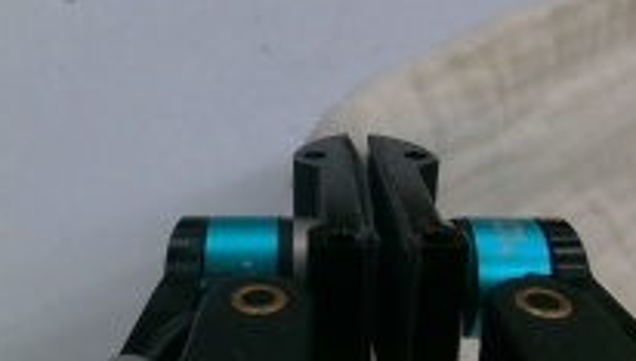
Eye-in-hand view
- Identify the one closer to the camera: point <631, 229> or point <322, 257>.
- point <322, 257>
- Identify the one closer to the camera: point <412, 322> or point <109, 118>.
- point <412, 322>
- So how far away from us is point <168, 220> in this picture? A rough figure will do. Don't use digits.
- fifteen centimetres
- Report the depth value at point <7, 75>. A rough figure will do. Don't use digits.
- seventeen centimetres
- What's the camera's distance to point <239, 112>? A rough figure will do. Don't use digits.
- eighteen centimetres
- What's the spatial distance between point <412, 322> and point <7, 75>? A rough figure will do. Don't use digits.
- fourteen centimetres
